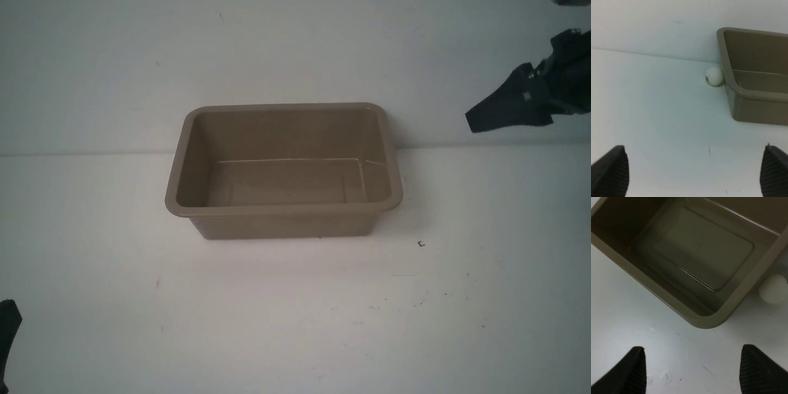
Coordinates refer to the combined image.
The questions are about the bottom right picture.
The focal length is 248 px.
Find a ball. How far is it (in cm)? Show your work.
Pixel: (774, 288)
Opposite edges: (762, 299), (786, 279)
Apparent size = sqrt((786 - 762)**2 + (299 - 279)**2) = 31 px
Actual size ~ 4.1 cm
Depth = focal length * actual size / apparent size = 248 * 4.1 / 31 = 32.8 cm
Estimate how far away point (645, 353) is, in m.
0.40
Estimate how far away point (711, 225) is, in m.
0.45
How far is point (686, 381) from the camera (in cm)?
36.5
